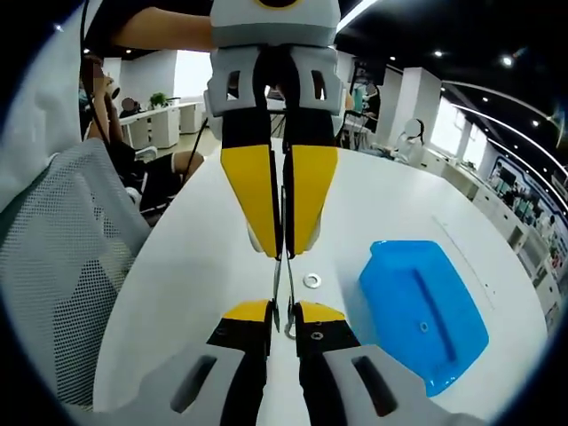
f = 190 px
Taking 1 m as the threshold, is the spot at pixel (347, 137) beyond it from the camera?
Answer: yep
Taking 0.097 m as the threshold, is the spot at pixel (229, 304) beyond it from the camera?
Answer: yep
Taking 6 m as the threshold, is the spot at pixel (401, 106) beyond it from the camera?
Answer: nope
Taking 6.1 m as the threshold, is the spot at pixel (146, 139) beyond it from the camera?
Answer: nope
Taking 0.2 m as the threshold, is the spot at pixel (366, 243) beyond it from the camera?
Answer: yep
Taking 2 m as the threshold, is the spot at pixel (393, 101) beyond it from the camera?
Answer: yep
